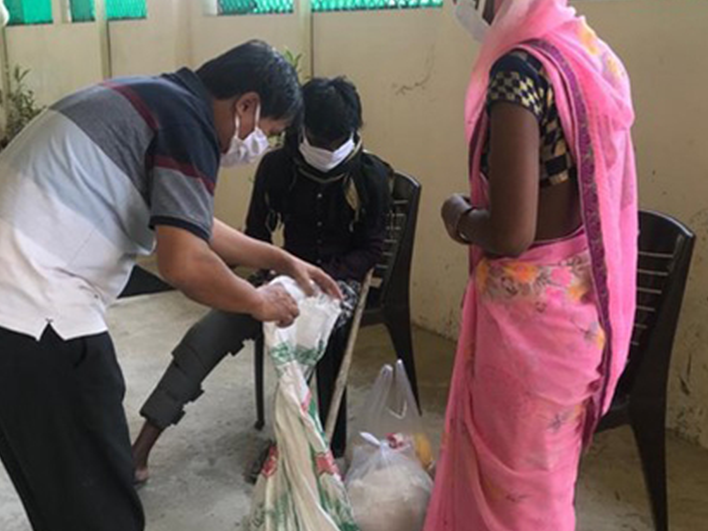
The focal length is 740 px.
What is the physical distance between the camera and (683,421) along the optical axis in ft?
7.82

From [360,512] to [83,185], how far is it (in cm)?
103

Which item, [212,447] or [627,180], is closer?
[627,180]

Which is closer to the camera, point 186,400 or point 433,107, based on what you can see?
point 186,400

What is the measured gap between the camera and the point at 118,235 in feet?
4.29

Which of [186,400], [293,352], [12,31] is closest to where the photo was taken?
[293,352]

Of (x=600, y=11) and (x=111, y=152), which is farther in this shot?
(x=600, y=11)

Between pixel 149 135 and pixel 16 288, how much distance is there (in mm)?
341

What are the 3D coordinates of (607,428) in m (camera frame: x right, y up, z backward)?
(0.60, -0.39, -1.77)

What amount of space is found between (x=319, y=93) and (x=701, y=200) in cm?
118

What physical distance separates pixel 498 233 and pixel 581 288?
0.20 m

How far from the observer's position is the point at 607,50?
127cm

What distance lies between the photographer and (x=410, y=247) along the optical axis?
2.38m

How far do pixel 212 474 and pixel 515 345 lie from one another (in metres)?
1.24

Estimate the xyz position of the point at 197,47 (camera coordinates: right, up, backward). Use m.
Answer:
(-0.99, 1.38, -4.65)

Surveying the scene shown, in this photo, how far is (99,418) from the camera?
4.42ft

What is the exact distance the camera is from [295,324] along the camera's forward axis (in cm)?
164

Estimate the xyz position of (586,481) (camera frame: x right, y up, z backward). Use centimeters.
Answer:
(69, -64, -219)

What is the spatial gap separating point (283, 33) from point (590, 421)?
305 centimetres

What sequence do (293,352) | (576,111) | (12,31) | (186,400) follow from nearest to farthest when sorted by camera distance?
(576,111) → (293,352) → (186,400) → (12,31)

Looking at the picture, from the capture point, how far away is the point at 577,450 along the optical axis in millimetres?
1412

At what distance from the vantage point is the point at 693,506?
2.05 m

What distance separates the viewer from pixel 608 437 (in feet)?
8.06
